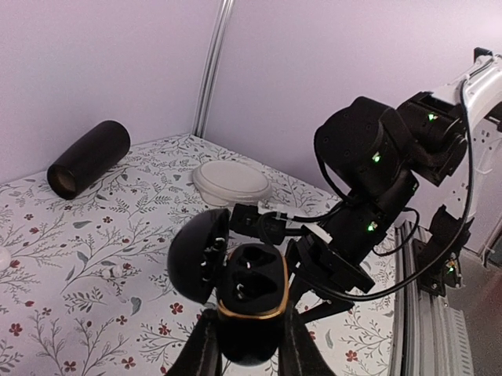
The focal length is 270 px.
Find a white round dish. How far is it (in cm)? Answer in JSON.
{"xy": [231, 182], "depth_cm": 57.0}
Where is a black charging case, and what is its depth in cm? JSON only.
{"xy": [251, 301], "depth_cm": 7.4}
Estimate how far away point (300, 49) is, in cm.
68.6
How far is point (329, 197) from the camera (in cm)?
68.8
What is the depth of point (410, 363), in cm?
26.3
